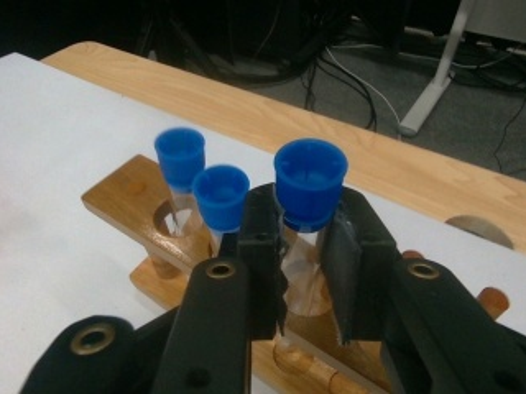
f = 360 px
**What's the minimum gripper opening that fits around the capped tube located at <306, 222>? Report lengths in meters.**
To fit around the capped tube located at <306, 222>, the fingers should spread 0.013 meters.

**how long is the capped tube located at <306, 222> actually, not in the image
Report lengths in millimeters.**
Lengthwise, the capped tube located at <306, 222> comes in at around 19 millimeters.

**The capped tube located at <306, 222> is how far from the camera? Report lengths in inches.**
From where the picture was taken, the capped tube located at <306, 222> is about 2.9 inches away.

